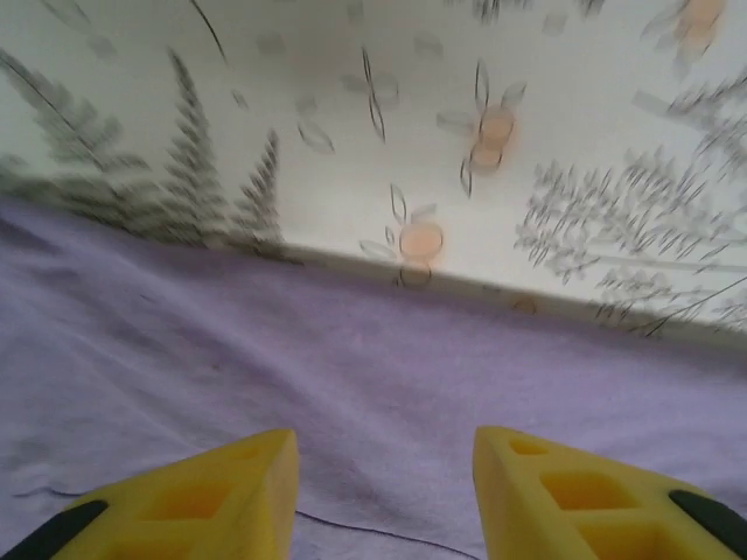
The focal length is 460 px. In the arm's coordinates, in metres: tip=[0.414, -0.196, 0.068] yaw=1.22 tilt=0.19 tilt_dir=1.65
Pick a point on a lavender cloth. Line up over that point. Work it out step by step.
Lavender cloth: at (148, 355)
Going straight down, the gripper lands at: (357, 338)
Error right in the picture ≈ -0.061 m
Error up in the picture ≈ -0.001 m
Picture right, in the arm's axes = (cos(yaw), sin(yaw)) = (cos(1.22), sin(1.22)) = (0.344, 0.939)
Picture up, in the arm's axes = (-sin(yaw), cos(yaw)) = (-0.939, 0.344)
Move = error right × picture right + error up × picture up = -0.061 × (0.344, 0.939) + (-0.001) × (-0.939, 0.344) = (-0.020, -0.058) m
Goal = tip + move = (0.414, -0.196) + (-0.020, -0.058) = (0.394, -0.254) m
Distance to move = √((-0.020)² + (-0.058)²) = 0.061 m
Lined up before the move (within 0.02 m)? 0.061 ≥ 0.02, so no
